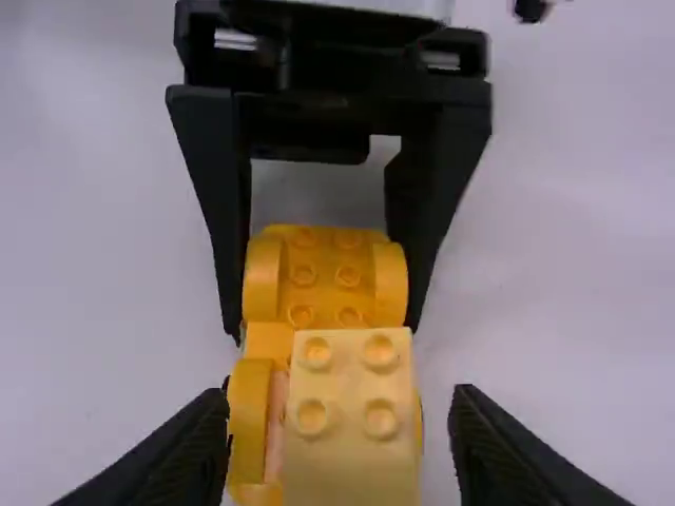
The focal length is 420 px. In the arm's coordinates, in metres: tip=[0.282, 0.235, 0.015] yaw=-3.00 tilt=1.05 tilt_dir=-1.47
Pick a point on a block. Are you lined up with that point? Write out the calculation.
Block: at (350, 422)
Spot straight below the gripper: (339, 419)
Error right in the picture ≈ 0.003 m
Error up in the picture ≈ 0.000 m
Picture right, in the arm's axes = (cos(yaw), sin(yaw)) = (cos(-3.00), sin(-3.00)) = (-0.990, -0.141)
Picture up, in the arm's axes = (-sin(yaw), cos(yaw)) = (0.141, -0.990)
Move = error right × picture right + error up × picture up = 0.003 × (-0.990, -0.141) + 0.000 × (0.141, -0.990) = (-0.003, 0.000) m
Goal = tip + move = (0.282, 0.235) + (-0.003, 0.000) = (0.279, 0.235) m
Distance to move = √((-0.003)² + 0.000²) = 0.003 m
Lined up (within 0.02 m)? 0.003 < 0.02, so yes
